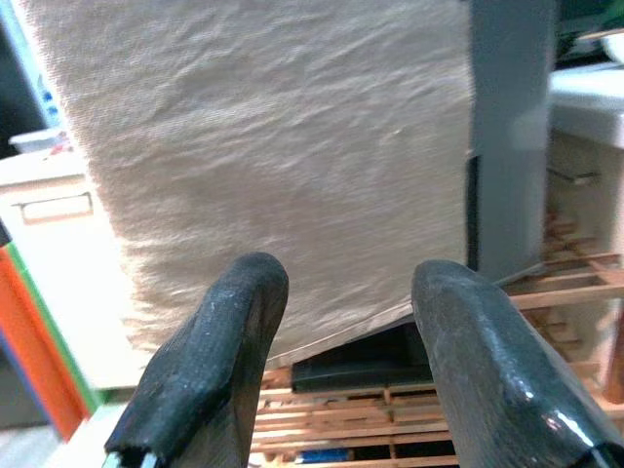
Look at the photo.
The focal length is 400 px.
Range to the point at [292, 233]? Tell me briefly. Depth: 30.8 centimeters.
How much distance separates the camera from the point at [274, 87]? Tell me briefly. About 26.5 centimeters.
What's the range from the camera to the point at [133, 169]? Answer in a sentence. It's 26.5 centimeters away.
